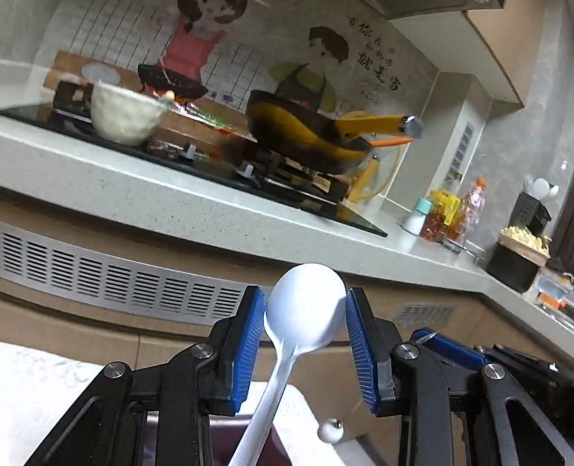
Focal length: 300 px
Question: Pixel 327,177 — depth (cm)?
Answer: I'd estimate 66.9 cm.

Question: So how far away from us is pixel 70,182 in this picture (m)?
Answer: 0.233 m or so.

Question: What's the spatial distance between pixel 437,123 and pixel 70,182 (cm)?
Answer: roughly 120.3 cm

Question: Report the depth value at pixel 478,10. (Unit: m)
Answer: The camera is 0.568 m from pixel 478,10.

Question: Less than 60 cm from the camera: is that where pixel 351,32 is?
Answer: No

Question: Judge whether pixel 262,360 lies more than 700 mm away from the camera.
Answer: No

